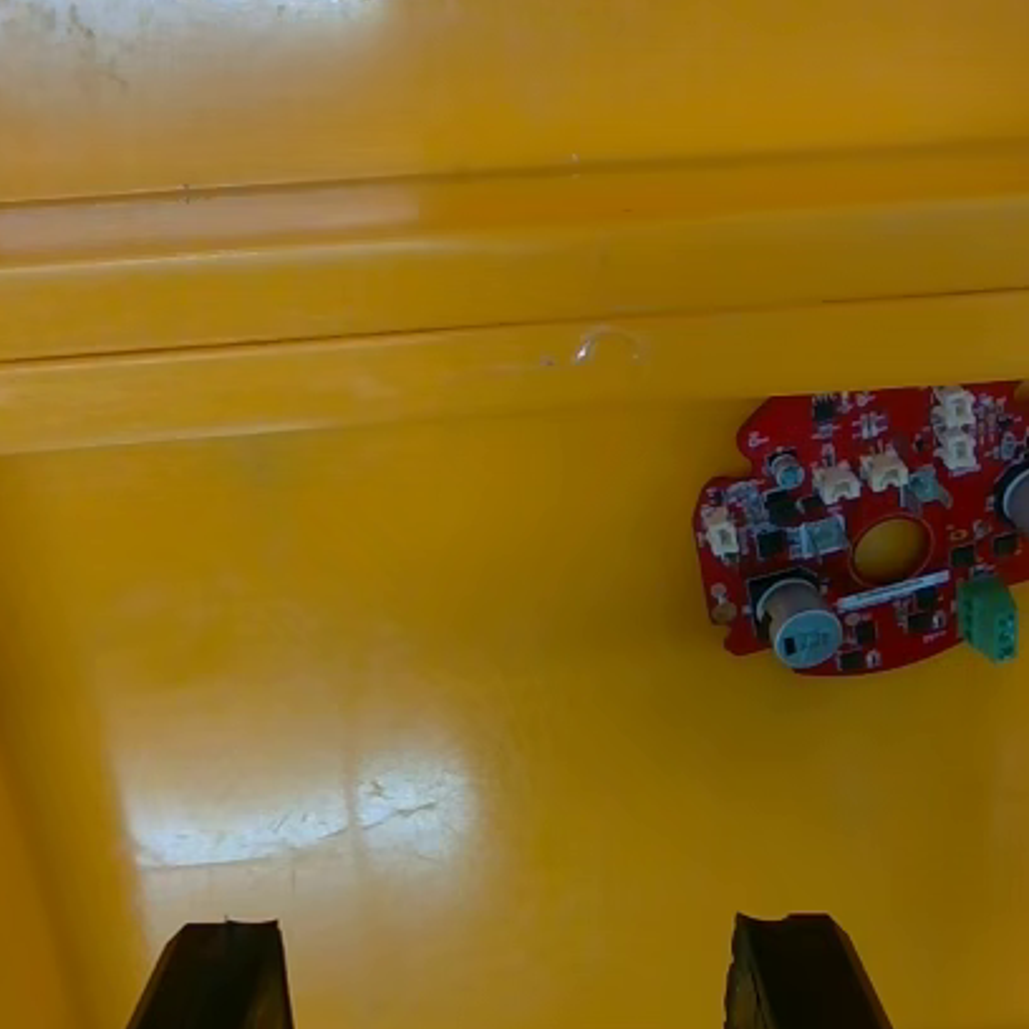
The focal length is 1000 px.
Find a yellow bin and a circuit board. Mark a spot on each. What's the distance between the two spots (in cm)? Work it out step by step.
Yellow bin: pixel (351, 258), depth: about 15.3 cm
Circuit board: pixel (810, 482), depth: about 22.4 cm
Difference across the image: about 9.8 cm
Depth difference = 22.4 - 15.3 = 7.1 cm
Total distance = sqrt(difference across the image^2 + depth difference^2) = sqrt(9.8^2 + 7.1^2) = 12.1 cm
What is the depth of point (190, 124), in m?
0.20
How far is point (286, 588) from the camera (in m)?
0.24
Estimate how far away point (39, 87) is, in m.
0.20
